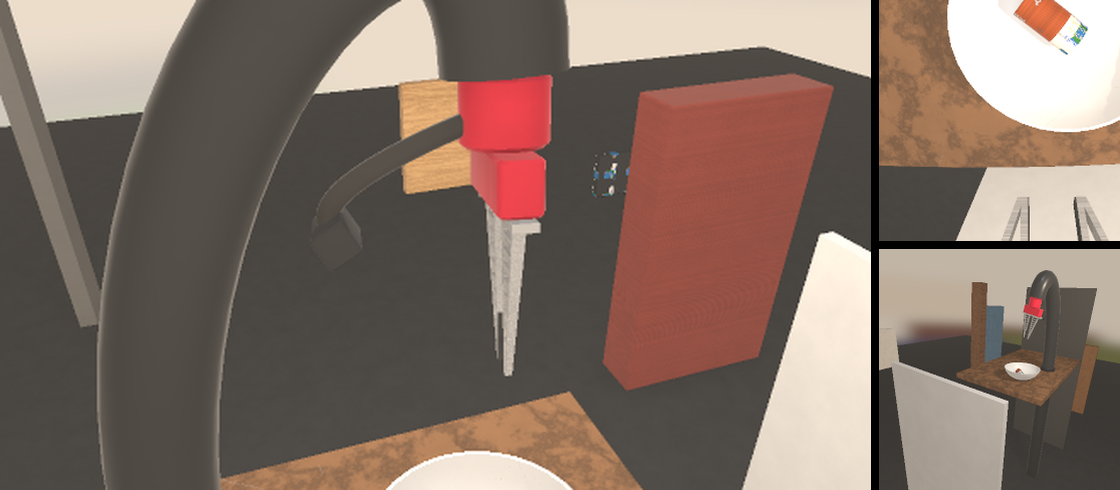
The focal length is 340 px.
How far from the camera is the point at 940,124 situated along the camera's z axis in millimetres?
419

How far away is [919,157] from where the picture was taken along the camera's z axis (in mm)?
460

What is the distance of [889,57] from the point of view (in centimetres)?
38.5

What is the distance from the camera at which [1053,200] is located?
0.805 m

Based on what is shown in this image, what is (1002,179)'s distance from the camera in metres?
0.922

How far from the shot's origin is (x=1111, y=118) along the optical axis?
0.295m

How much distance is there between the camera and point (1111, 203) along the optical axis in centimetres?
75.0

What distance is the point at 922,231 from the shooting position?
2074mm
